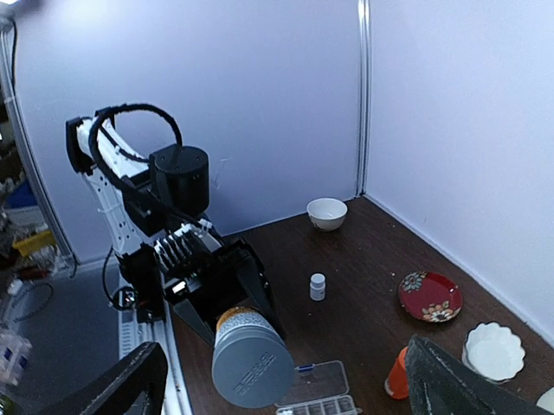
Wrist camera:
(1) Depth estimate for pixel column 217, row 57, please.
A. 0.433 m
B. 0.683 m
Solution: B. 0.683 m
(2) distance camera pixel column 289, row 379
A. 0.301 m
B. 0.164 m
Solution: B. 0.164 m
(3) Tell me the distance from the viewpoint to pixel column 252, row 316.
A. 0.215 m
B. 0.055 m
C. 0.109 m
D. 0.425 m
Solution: A. 0.215 m
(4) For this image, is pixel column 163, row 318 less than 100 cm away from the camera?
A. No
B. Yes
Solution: B. Yes
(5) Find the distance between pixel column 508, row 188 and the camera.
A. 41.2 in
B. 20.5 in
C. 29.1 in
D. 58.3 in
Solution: B. 20.5 in
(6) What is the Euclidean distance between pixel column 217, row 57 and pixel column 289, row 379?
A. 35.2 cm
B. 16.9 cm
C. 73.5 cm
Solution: C. 73.5 cm
